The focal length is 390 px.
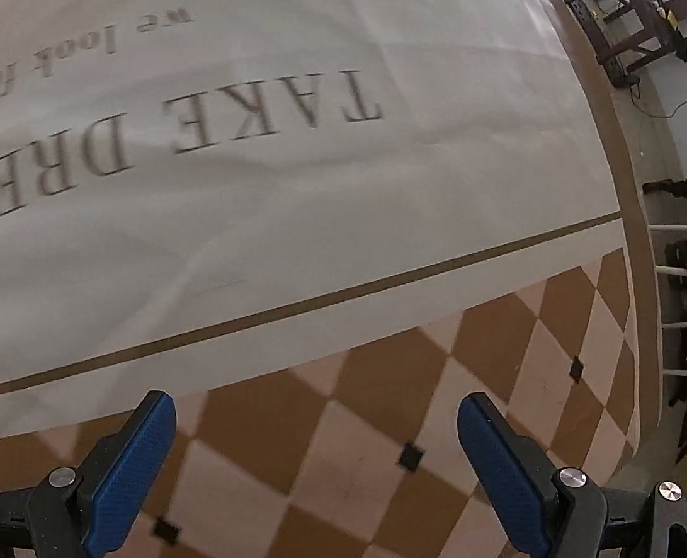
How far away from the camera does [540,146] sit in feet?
0.657

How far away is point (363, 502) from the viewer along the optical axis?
16.3cm

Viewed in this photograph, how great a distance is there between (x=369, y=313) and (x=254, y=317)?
1.91 inches

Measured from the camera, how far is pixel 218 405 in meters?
0.146

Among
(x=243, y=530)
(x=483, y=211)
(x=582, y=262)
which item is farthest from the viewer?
(x=582, y=262)

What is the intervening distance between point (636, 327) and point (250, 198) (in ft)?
0.899

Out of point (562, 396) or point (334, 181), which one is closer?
point (334, 181)

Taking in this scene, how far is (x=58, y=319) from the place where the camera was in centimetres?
12.8

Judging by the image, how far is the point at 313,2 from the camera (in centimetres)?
16.4

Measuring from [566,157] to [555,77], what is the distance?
0.061 meters

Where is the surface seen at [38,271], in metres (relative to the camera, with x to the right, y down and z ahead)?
(-0.127, -0.004, 0.125)

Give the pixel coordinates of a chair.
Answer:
(671,12)

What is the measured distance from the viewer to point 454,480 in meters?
0.177

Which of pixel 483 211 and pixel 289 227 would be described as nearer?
pixel 289 227

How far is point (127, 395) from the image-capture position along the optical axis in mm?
135

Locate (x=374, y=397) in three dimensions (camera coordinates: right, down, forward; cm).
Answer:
(1.4, 5.2, 16.5)

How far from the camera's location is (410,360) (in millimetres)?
171

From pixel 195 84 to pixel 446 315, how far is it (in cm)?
15.5
